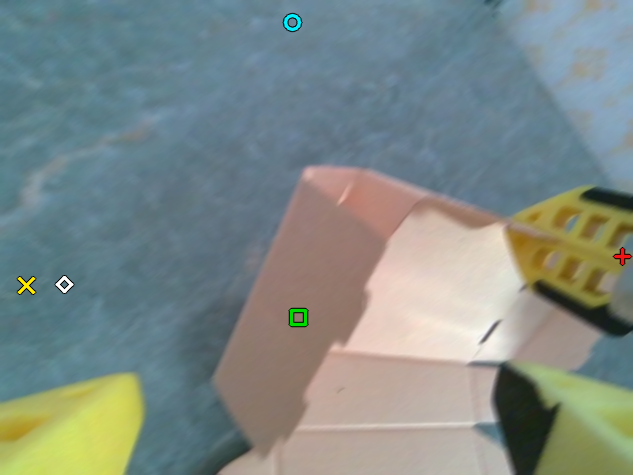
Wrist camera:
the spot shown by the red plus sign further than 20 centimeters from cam no
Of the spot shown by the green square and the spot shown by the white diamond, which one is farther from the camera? the spot shown by the white diamond
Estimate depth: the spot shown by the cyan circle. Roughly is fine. 34 centimeters
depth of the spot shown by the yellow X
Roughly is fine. 17 centimeters
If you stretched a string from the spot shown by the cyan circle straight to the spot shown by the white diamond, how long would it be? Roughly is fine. 28 centimeters
